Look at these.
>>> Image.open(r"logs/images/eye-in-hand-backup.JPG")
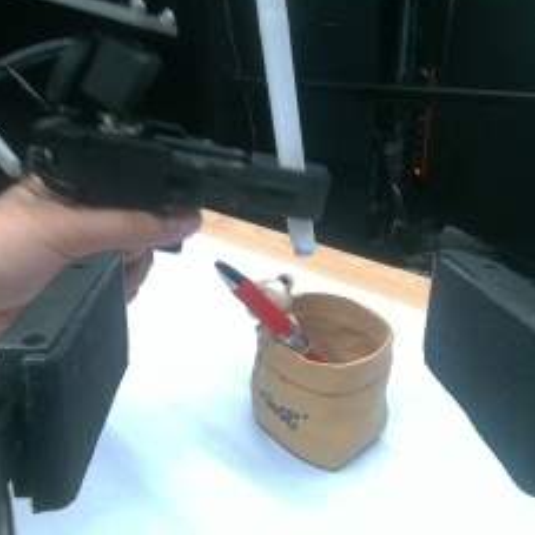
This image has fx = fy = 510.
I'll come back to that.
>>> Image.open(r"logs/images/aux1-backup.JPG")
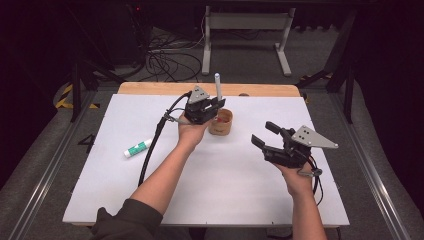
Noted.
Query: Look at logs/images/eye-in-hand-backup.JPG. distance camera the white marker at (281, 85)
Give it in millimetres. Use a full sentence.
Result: The white marker at (281, 85) sits 233 millimetres from the camera.
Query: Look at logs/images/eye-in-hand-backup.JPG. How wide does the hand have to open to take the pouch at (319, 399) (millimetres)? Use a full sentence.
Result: In reality, the pouch at (319, 399) is 76 millimetres wide.
